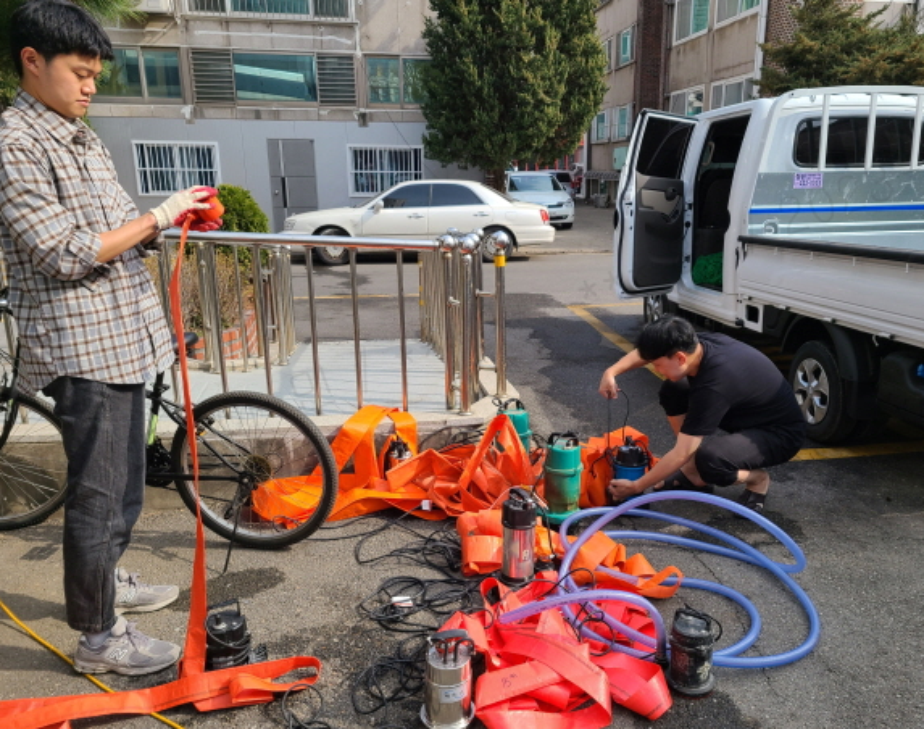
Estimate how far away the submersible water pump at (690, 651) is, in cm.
232.6
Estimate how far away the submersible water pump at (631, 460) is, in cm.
365.4
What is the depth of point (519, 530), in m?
2.876
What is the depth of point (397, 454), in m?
3.799
